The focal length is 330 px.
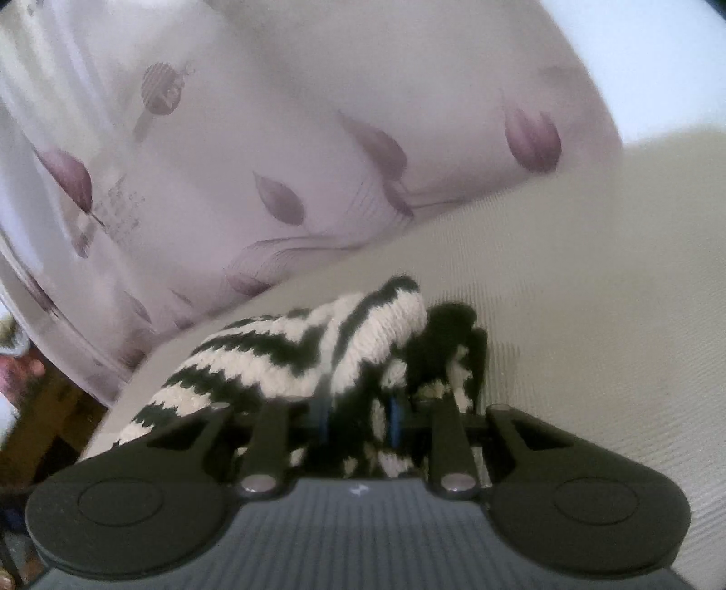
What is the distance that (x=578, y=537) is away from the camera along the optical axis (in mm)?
36

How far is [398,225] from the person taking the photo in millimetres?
387

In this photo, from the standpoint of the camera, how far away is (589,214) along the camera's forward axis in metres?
0.217

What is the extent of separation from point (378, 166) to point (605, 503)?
1.119 ft

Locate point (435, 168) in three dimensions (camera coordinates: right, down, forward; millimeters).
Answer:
(74, -128, 305)

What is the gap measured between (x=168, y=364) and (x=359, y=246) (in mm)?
478

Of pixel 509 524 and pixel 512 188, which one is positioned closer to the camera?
pixel 509 524

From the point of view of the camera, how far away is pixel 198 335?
1.990ft

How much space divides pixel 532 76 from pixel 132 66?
0.467m

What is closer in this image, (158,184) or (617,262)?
(617,262)

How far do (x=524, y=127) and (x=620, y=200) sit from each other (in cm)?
11.5

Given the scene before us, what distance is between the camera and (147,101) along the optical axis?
1.053 ft

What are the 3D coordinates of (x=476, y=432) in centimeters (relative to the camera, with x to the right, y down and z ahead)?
(3.0, 3.4, 8.0)

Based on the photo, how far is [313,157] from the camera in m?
0.352

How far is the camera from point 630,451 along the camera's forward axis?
0.098 m

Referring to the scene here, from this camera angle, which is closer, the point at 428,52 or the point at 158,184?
the point at 428,52

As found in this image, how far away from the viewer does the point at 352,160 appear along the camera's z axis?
1.126 feet
